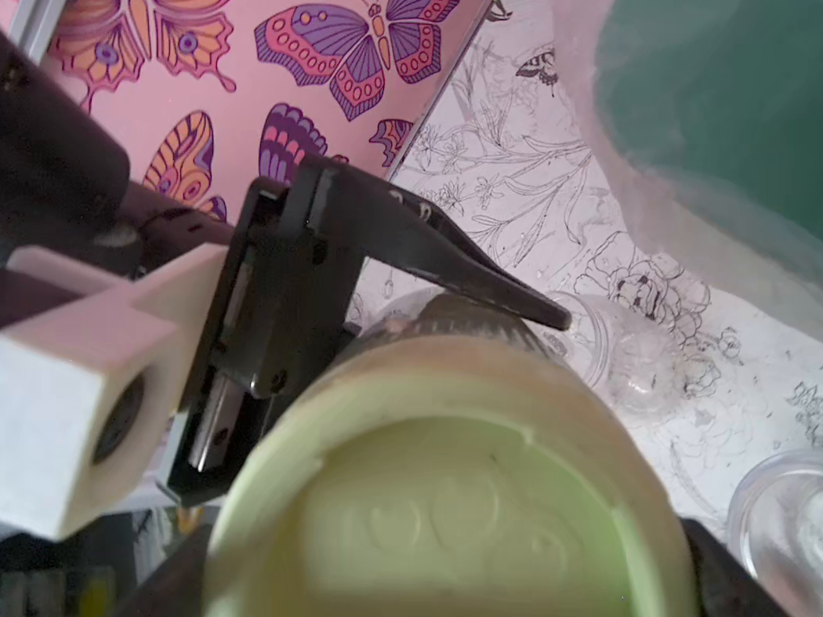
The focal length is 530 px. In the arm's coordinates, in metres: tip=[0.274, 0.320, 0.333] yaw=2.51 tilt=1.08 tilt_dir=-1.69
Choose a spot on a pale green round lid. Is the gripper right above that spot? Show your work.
Pale green round lid: at (449, 565)
Going straight down, the gripper lands at: (447, 556)
Gap right in the image ≈ 0.008 m
Gap up in the image ≈ 0.000 m
Image right, in the arm's axes = (cos(yaw), sin(yaw)) = (cos(2.51), sin(2.51)) = (-0.807, 0.590)
Image up, in the arm's axes = (-sin(yaw), cos(yaw)) = (-0.590, -0.807)
Move = gap right × image right + gap up × image up = 0.008 × (-0.807, 0.590) + 0.000 × (-0.590, -0.807) = (-0.006, 0.005) m
Target = tip + move = (0.274, 0.320) + (-0.006, 0.005) = (0.268, 0.325) m
Distance to move = √((-0.006)² + 0.005²) = 0.008 m
Lined up (within 0.02 m)? 0.008 < 0.02, so yes
